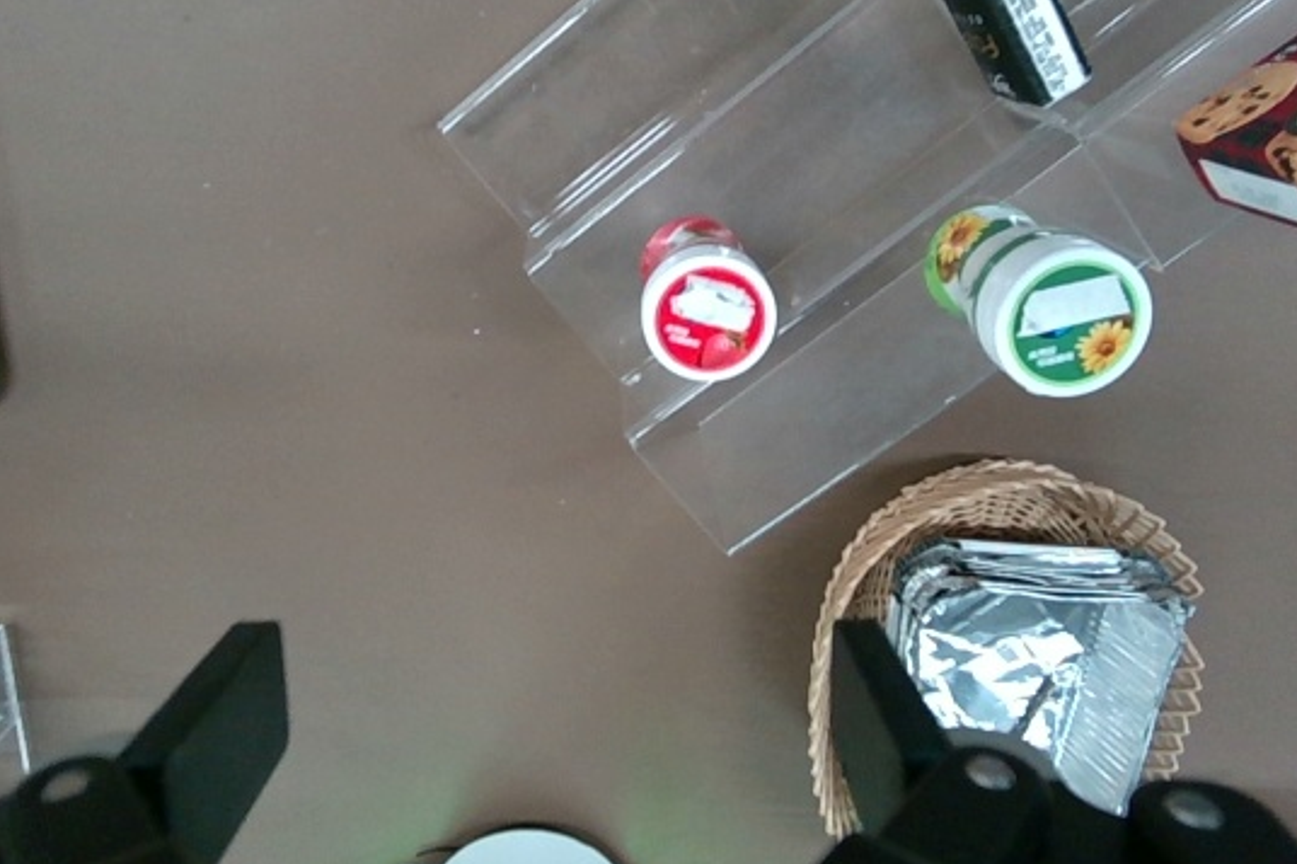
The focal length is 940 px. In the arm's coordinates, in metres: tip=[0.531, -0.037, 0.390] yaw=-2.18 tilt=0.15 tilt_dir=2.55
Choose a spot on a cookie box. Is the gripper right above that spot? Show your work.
Cookie box: at (1283, 146)
Where the gripper would land: (600, 236)
Offset right in the picture ≈ 0.241 m
Offset up in the picture ≈ 0.052 m
Picture right, in the arm's axes = (cos(yaw), sin(yaw)) = (cos(-2.18), sin(-2.18)) = (-0.572, -0.820)
Picture up, in the arm's axes = (-sin(yaw), cos(yaw)) = (0.820, -0.572)
Move = offset right × picture right + offset up × picture up = 0.241 × (-0.572, -0.820) + 0.052 × (0.820, -0.572) = (-0.095, -0.227) m
Goal = tip + move = (0.531, -0.037) + (-0.095, -0.227) = (0.436, -0.264) m
Length of the move = √((-0.095)² + (-0.227)²) = 0.246 m
Lined up (within 0.02 m)? 0.246 ≥ 0.02, so no
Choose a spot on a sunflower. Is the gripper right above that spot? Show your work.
Sunflower: at (1102, 347)
Where the gripper would land: (600, 236)
Offset right in the picture ≈ 0.176 m
Offset up in the picture ≈ -0.013 m
Picture right, in the arm's axes = (cos(yaw), sin(yaw)) = (cos(-2.18), sin(-2.18)) = (-0.572, -0.820)
Picture up, in the arm's axes = (-sin(yaw), cos(yaw)) = (0.820, -0.572)
Move = offset right × picture right + offset up × picture up = 0.176 × (-0.572, -0.820) + (-0.013) × (0.820, -0.572) = (-0.111, -0.137) m
Goal = tip + move = (0.531, -0.037) + (-0.111, -0.137) = (0.420, -0.174) m
Length of the move = √((-0.111)² + (-0.137)²) = 0.176 m
Lined up (within 0.02 m)? 0.176 ≥ 0.02, so no
